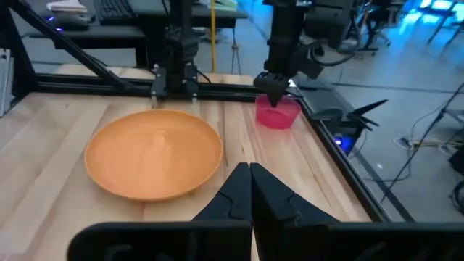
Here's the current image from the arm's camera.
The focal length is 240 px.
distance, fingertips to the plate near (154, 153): 0.393 m
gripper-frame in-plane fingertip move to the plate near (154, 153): left: 0.162 m, then down: 0.146 m
